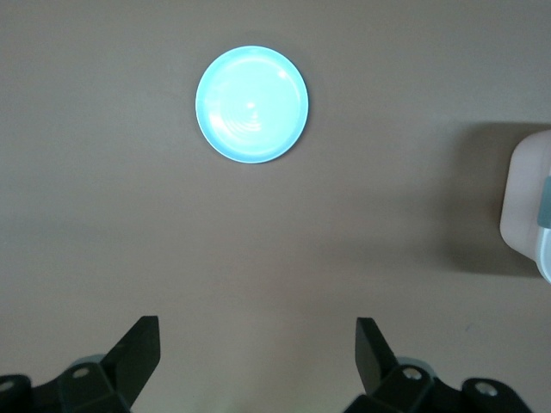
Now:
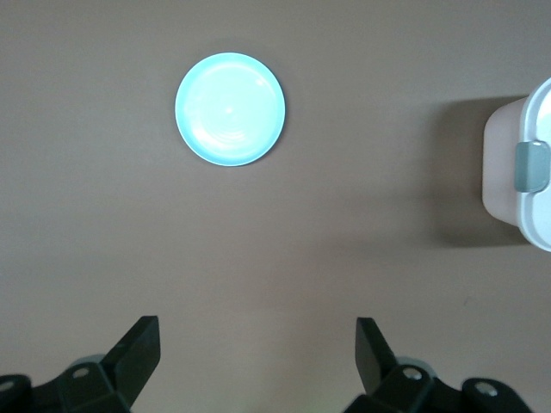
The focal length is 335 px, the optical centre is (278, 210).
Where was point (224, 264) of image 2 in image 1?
[227, 260]
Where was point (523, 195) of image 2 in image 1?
[546, 231]
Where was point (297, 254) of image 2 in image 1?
[302, 259]
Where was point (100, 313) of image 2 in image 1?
[99, 293]
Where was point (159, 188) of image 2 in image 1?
[171, 176]
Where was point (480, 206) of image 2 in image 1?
[497, 234]
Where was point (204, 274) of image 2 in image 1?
[206, 268]
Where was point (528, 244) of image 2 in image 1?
[540, 279]
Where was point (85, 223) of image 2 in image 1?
[94, 202]
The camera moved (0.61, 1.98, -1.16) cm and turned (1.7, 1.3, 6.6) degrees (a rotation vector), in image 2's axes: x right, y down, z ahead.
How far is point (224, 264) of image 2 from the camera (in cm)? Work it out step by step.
In image 1: (227, 260)
Lens distortion: small
With the camera's turn undone = (227, 260) rotated by (-1.7, -1.3, -6.6) degrees = (226, 276)
Shift in y = 276 - 264 = 12 px
Pixels from centre = 276 - 210 = 66 px
Depth = (focal length * move down - pixels from centre * move ahead) / shift = (335 * 1.98 - 66 * (-1.16)) / 12 = (663.3 - (-76.56)) / 12 = 739.86 / 12 = 61.7 cm
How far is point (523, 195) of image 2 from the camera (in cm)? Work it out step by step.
In image 1: (546, 231)
Lens distortion: small
With the camera's turn undone = (546, 231) rotated by (-1.7, -1.3, -6.6) degrees = (535, 210)
Shift in y = 210 - 195 = 15 px
Pixels from centre = 210 - 210 = 0 px
Depth = (focal length * move down - pixels from centre * move ahead) / shift = (335 * 1.98 - 0 * (-1.16)) / 15 = (663.3 - 0) / 15 = 663.3 / 15 = 44.2 cm
